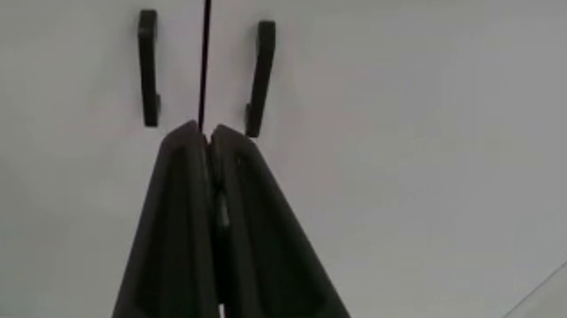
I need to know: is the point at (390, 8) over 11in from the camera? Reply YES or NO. YES
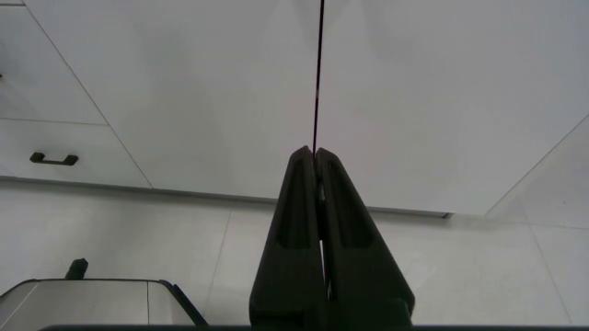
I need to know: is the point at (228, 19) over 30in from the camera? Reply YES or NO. NO
